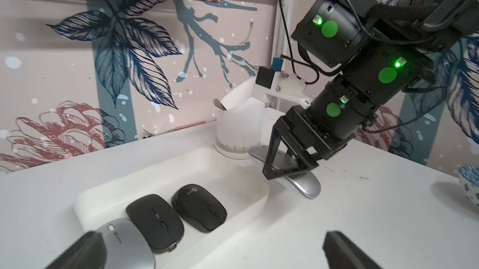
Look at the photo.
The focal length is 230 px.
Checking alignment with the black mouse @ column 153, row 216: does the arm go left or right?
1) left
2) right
1) left
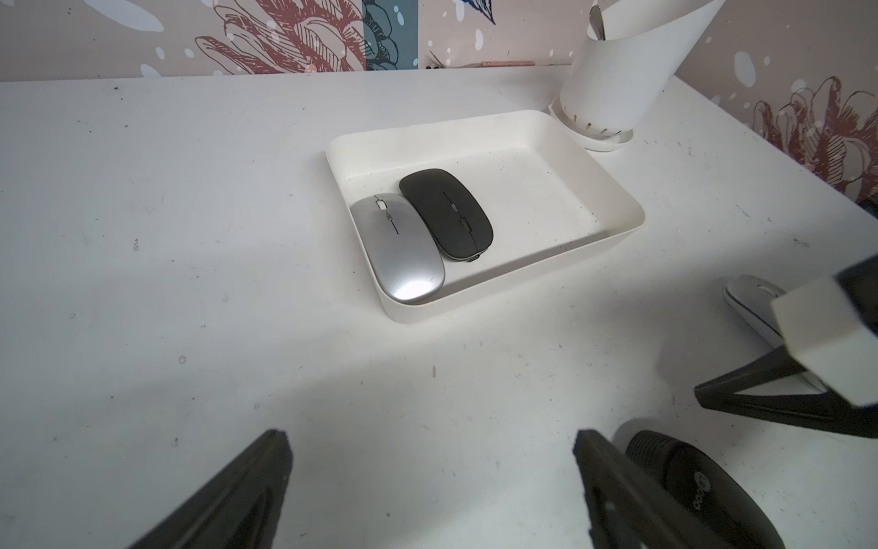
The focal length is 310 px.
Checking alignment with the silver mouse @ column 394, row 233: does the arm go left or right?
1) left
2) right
1) left
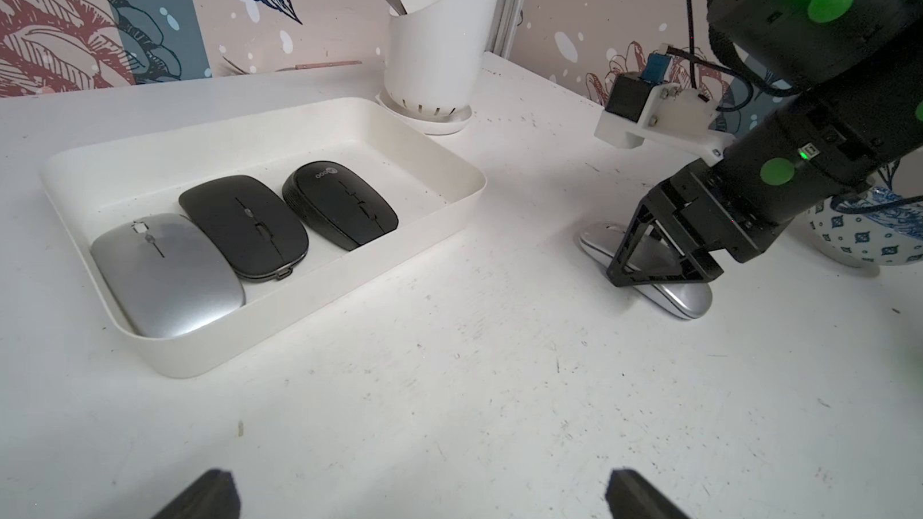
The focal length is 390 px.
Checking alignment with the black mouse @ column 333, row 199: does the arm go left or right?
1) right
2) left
2) left
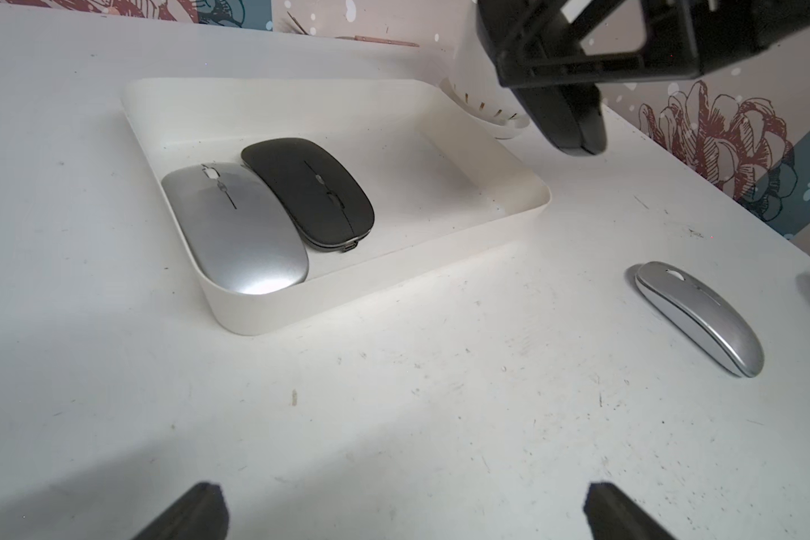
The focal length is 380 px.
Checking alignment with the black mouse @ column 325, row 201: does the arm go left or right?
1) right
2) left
2) left
